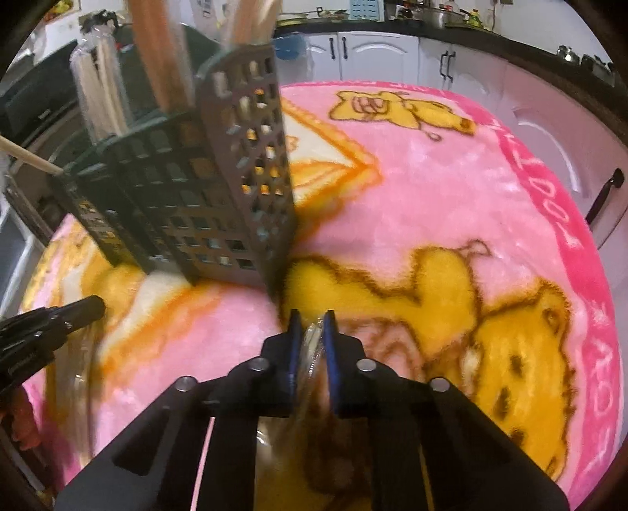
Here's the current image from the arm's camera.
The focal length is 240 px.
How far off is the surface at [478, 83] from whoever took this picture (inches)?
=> 15.5 inches.
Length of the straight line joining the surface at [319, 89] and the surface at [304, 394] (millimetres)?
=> 474 millimetres.
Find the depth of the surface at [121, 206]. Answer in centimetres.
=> 11.1 centimetres.
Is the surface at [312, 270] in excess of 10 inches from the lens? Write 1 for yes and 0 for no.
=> 0
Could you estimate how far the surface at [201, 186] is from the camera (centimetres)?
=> 8.2 centimetres.
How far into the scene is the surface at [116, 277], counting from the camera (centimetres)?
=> 16.2 centimetres.
